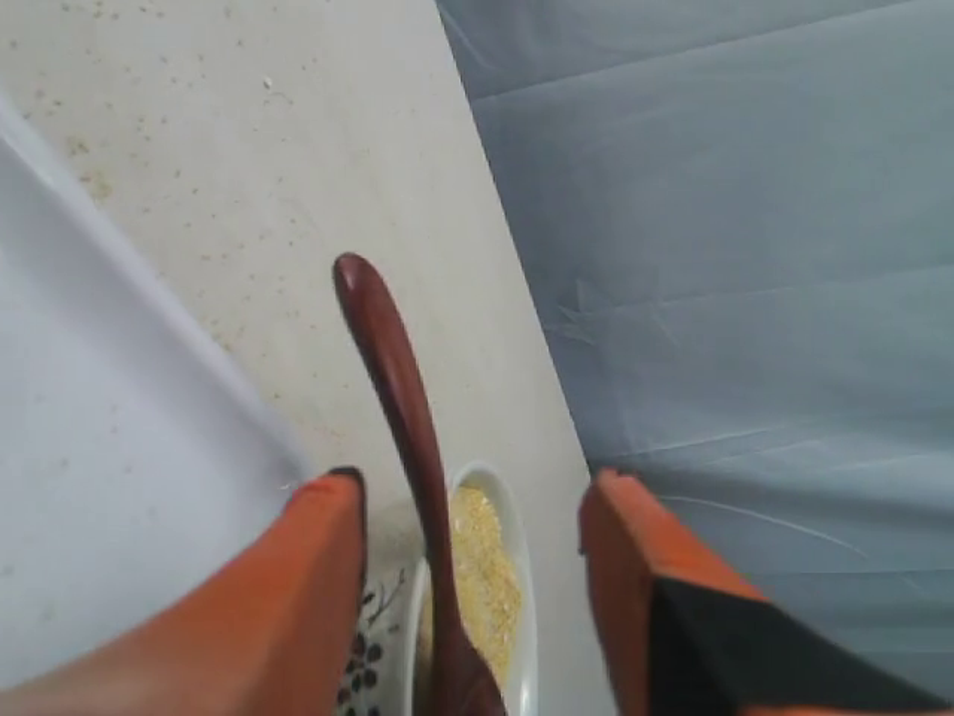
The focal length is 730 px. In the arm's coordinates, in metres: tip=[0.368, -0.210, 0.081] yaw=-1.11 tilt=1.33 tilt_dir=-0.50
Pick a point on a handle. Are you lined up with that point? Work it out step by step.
Handle: pixel (391, 358)
Where the gripper would land, going straight down: (45, 517)
Error right in the picture ≈ 0.026 m
Error up in the picture ≈ 0.033 m
Picture right, in the arm's axes = (cos(yaw), sin(yaw)) = (cos(-1.11), sin(-1.11)) = (0.445, -0.896)
Picture up, in the arm's axes = (-sin(yaw), cos(yaw)) = (0.896, 0.445)
Move = error right × picture right + error up × picture up = 0.026 × (0.445, -0.896) + 0.033 × (0.896, 0.445) = (0.041, -0.009) m
Goal = tip + move = (0.368, -0.210) + (0.041, -0.009) = (0.409, -0.219) m
Distance to move = √(0.041² + (-0.009)²) = 0.042 m
Lined up (within 0.02 m)? 0.042 ≥ 0.02, so no
